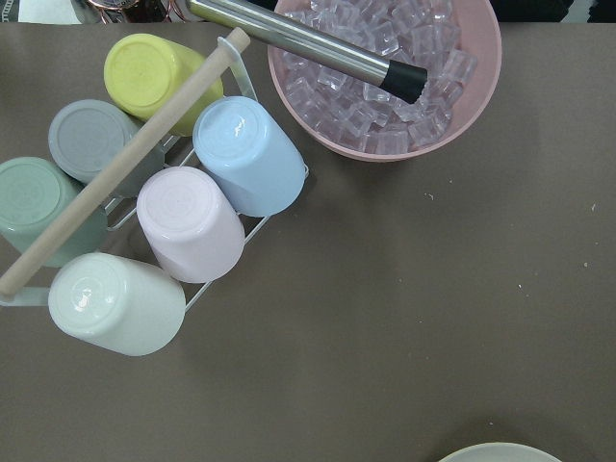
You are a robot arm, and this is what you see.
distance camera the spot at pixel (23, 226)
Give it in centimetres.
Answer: About 30.1 centimetres
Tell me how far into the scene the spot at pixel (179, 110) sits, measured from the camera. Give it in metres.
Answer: About 0.297 metres
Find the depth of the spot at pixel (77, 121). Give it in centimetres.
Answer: About 30.7 centimetres
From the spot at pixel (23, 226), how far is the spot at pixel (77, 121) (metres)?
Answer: About 0.080 metres
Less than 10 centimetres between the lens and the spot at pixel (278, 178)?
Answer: No
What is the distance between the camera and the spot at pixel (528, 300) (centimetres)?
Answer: About 44.6 centimetres
